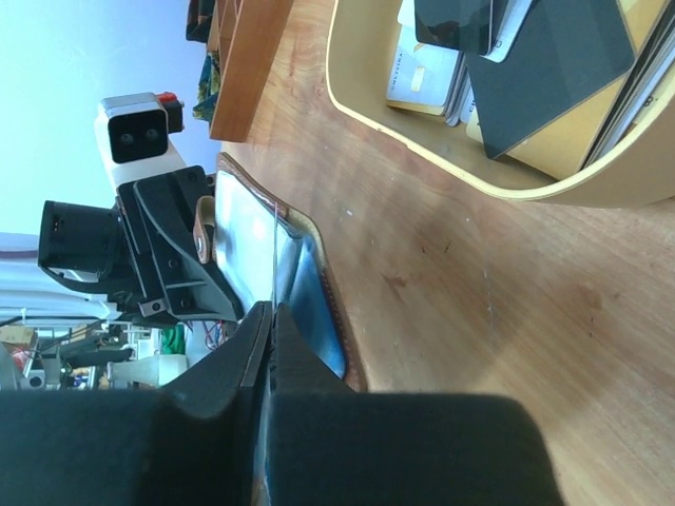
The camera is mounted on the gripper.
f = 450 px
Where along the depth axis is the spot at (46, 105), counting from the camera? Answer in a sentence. The distance between the camera and the spot at (46, 105) comes out to 0.687 m.
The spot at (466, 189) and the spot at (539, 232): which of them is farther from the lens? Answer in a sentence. In terms of distance to the camera, between the spot at (466, 189) and the spot at (539, 232) the larger belongs to the spot at (466, 189).
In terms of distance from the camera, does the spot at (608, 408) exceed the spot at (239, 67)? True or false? False.
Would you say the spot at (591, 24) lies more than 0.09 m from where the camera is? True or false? True.
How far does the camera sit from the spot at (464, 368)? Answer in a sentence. The image puts the spot at (464, 368) at a depth of 0.200 m.
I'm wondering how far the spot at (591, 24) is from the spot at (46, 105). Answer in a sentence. The distance of the spot at (46, 105) from the spot at (591, 24) is about 0.795 m.
